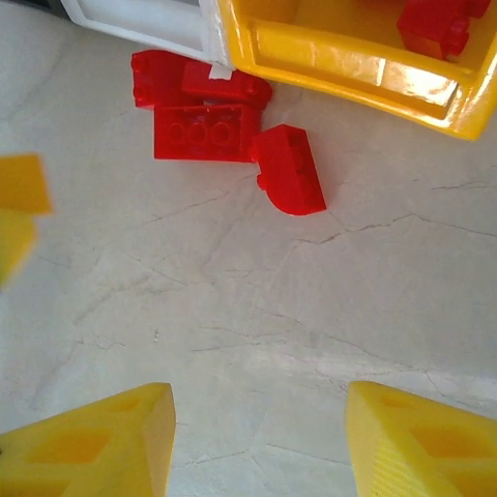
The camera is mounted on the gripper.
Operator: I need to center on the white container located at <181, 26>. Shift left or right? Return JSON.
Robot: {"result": "left"}
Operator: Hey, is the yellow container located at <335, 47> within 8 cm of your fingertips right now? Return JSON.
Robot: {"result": false}
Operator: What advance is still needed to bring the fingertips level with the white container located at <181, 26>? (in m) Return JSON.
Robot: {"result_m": 0.176}
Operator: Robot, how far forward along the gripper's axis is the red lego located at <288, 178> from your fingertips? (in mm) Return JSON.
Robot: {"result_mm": 134}
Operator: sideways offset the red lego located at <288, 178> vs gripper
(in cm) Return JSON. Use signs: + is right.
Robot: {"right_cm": 1.6}
